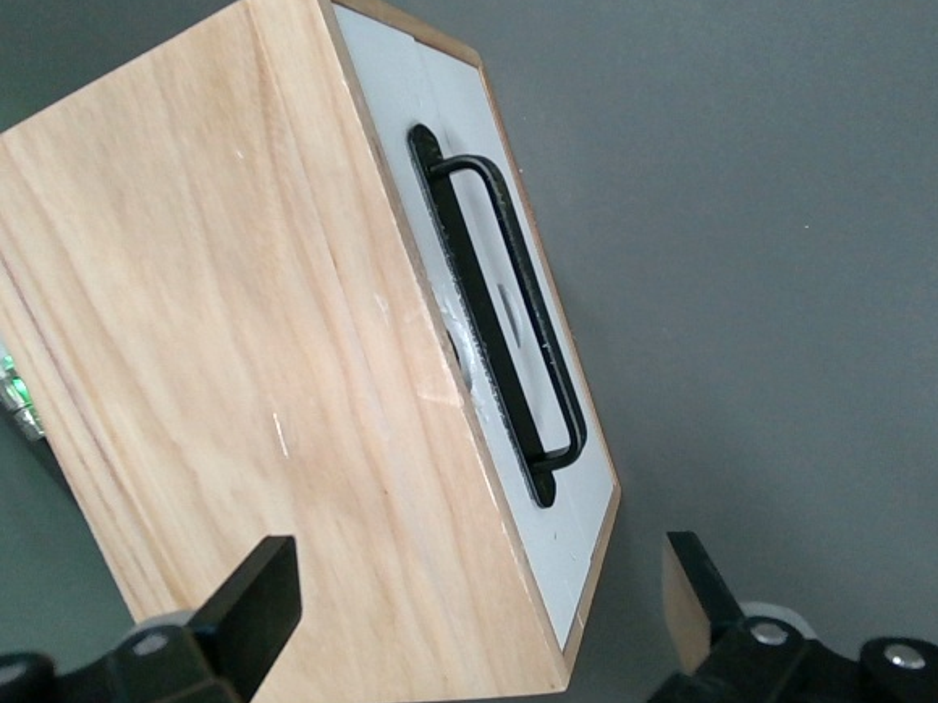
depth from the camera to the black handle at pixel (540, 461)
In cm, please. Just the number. 32.8
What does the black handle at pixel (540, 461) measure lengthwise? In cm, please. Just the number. 16.7
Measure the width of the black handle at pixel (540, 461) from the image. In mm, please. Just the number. 37
